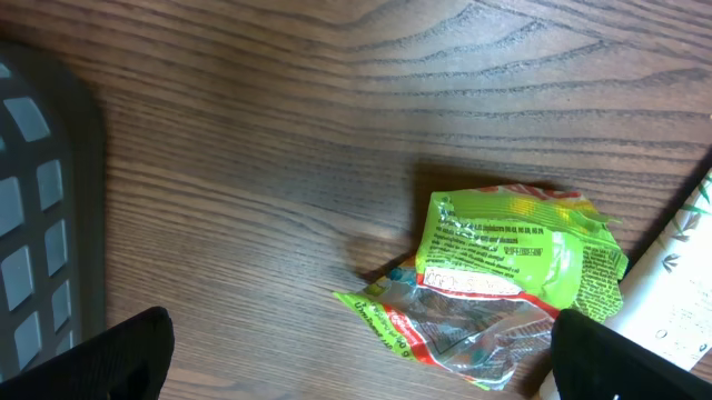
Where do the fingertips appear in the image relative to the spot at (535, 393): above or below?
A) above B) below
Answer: A) above
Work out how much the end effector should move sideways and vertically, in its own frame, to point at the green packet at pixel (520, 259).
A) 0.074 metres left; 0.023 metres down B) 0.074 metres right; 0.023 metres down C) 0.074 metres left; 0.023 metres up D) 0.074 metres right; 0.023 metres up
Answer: B) 0.074 metres right; 0.023 metres down
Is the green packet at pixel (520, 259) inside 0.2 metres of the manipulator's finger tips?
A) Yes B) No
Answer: A) Yes
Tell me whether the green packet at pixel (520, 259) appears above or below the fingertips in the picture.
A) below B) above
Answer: B) above
